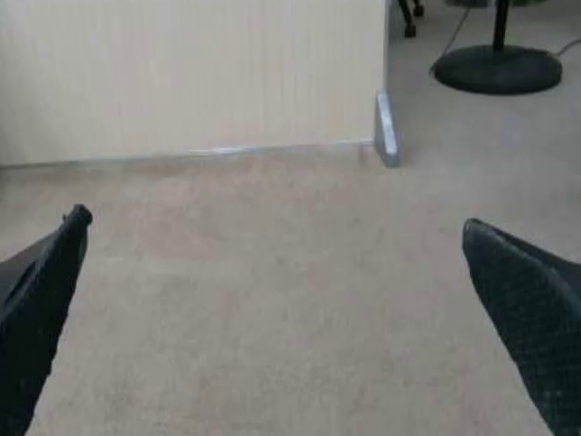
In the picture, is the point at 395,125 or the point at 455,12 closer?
the point at 395,125

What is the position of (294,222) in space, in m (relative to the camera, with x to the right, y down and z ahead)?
(0.007, 0.008, 0.967)

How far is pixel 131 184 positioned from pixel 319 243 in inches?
21.51

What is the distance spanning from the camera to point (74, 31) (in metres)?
1.140

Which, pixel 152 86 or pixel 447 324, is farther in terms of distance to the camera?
pixel 152 86

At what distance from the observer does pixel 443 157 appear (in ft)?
3.851

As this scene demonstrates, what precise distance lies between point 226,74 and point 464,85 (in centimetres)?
81.7

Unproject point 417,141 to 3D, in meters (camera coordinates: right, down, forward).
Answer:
(0.340, -0.155, 1.250)

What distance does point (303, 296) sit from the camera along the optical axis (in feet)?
2.557

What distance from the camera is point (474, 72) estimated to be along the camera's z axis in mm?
1551

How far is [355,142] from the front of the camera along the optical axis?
1256 mm

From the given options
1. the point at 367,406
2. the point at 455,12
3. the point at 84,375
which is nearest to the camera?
the point at 367,406

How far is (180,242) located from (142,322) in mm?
208

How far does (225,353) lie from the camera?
682mm

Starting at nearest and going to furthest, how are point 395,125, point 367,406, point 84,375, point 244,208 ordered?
1. point 367,406
2. point 84,375
3. point 244,208
4. point 395,125

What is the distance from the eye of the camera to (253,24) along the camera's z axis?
3.765 feet

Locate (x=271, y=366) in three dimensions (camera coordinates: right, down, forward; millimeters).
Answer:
(-30, 167, 658)

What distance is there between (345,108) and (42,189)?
0.843 m

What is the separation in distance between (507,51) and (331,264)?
119.3cm

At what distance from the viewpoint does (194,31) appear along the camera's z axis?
3.768 feet

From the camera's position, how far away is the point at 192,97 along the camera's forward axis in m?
1.206

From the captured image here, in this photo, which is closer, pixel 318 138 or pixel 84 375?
pixel 84 375

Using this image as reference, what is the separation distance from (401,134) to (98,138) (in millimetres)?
868
